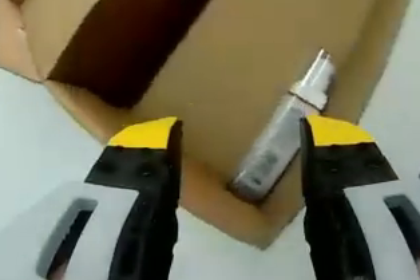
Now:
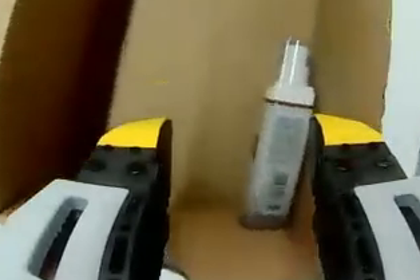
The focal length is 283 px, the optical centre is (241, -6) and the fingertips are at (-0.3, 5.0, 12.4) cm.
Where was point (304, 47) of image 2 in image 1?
[332, 64]
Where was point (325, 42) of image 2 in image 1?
[350, 65]
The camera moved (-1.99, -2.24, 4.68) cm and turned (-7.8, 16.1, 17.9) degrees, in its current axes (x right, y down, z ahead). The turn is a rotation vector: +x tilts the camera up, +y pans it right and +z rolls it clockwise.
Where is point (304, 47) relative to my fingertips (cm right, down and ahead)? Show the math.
Same point in image 1: (332, 64)
Lens distortion: too large to triangulate
Depth ≈ 16.7 cm
Right of the camera = (x − centre x) × depth / focal length = (304 − 241) × 16.7 / 283 = 3.7 cm
Down from the camera = (y − centre y) × depth / focal length = (47 − (-6)) × 16.7 / 283 = 3.1 cm
Offset = (right, down, depth) − fingertips = (3.7, 3.1, 16.7) − (-0.3, 5.0, 12.4) = (4.0, -1.9, 4.3) cm
Between the fingers? no
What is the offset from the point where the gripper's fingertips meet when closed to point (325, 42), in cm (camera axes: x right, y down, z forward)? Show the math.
Same point in image 1: (350, 65)
Lens distortion: too large to triangulate
Depth ≈ 16.8 cm
Right of the camera ≈ 5.2 cm
Down from the camera ≈ 2.9 cm
Offset = (right, down, depth) − fingertips = (5.2, 2.9, 16.8) − (-0.3, 5.0, 12.4) = (5.5, -2.1, 4.4) cm
Between the fingers? no
